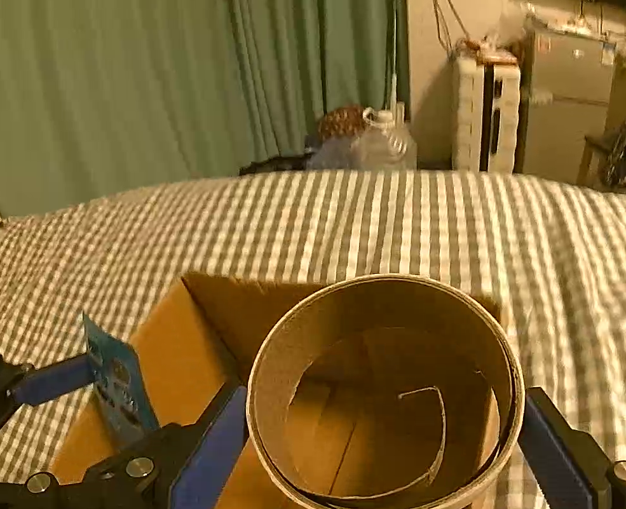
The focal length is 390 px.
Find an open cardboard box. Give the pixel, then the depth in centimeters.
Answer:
(182, 340), 27.3 centimeters

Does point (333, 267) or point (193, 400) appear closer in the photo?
point (193, 400)

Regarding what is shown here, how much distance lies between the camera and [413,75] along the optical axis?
6.096 ft

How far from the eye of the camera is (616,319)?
10.01 inches

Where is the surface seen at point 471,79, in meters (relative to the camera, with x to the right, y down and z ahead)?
(0.613, -0.733, 1.393)

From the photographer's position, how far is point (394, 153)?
1.469 meters

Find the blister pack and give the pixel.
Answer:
[121, 394]

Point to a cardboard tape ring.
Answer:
[385, 295]

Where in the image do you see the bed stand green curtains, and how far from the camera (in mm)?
[163, 16], 1317 mm

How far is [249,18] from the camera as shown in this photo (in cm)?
185.3

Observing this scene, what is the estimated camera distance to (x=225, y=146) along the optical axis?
197.3 centimetres

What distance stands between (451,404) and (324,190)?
32.0 cm

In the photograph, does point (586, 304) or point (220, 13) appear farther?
point (220, 13)

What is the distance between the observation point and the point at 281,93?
2.133 metres

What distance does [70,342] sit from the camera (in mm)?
409

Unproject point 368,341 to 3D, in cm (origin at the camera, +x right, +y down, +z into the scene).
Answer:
(3.5, 5.5, 24.3)

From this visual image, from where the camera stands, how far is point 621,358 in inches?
8.92

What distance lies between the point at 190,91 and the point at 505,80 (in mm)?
1348

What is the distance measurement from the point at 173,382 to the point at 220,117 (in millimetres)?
1850

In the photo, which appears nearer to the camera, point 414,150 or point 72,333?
point 72,333

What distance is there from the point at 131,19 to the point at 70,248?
109.1 cm
